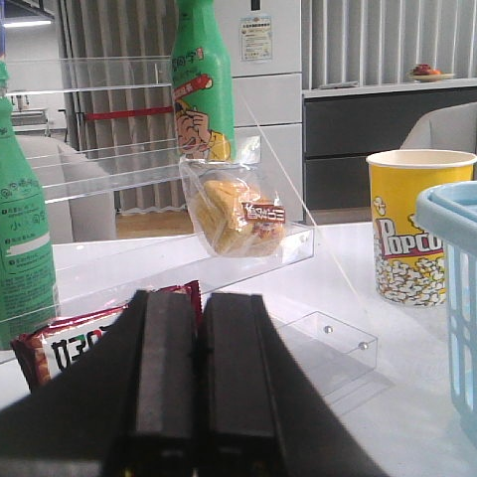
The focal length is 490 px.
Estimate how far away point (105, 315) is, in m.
0.350
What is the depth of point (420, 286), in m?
0.586
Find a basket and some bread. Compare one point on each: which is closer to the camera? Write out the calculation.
Basket: pixel (471, 216), depth ≈ 31.0 cm
Bread: pixel (235, 234), depth ≈ 45.1 cm
Depths: 31.0 < 45.1
Answer: basket
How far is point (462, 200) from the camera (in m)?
0.395
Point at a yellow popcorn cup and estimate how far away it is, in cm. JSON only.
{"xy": [409, 253], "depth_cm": 57.7}
